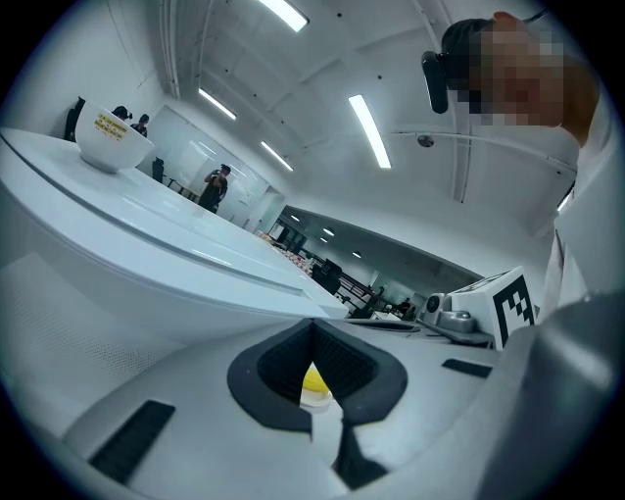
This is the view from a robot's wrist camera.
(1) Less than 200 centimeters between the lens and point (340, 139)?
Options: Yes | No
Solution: No
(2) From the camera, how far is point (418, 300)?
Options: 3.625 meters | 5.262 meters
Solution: 3.625 meters
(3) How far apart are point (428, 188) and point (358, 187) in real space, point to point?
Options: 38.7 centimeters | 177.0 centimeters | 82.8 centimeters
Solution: 177.0 centimeters
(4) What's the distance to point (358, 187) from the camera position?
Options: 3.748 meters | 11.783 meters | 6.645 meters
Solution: 3.748 meters
